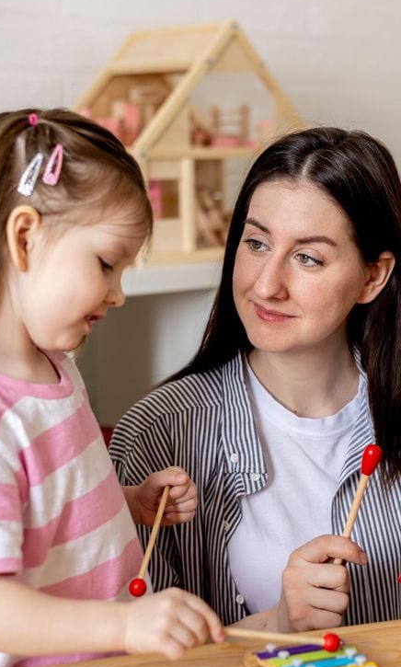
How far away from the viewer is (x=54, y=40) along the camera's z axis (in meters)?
2.63

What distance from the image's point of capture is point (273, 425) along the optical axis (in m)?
1.66

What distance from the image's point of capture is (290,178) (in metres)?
1.58

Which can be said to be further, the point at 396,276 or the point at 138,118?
the point at 138,118

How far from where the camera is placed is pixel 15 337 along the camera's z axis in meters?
1.12

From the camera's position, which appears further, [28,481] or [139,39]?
[139,39]

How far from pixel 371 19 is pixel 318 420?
192 cm

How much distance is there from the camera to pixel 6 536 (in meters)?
1.01

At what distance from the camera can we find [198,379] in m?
1.69

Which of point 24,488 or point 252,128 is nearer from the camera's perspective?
point 24,488

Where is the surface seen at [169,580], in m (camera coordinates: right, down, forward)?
(-0.04, 0.35, 1.55)

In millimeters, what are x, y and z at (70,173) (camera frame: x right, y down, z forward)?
(-131, -161, 1100)

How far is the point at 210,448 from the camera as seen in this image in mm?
1618

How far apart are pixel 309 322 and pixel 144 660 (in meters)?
0.61

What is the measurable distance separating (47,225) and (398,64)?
2461 millimetres

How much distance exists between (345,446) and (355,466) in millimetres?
71

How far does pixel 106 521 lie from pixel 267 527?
47cm

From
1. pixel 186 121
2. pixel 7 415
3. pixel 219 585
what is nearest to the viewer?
pixel 7 415

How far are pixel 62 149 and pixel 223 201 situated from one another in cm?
136

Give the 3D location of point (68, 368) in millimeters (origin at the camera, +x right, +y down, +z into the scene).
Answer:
(-148, 39, 1234)

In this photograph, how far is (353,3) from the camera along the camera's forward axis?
3.17 metres

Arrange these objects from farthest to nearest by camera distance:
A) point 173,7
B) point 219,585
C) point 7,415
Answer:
1. point 173,7
2. point 219,585
3. point 7,415

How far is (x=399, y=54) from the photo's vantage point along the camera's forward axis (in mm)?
3324
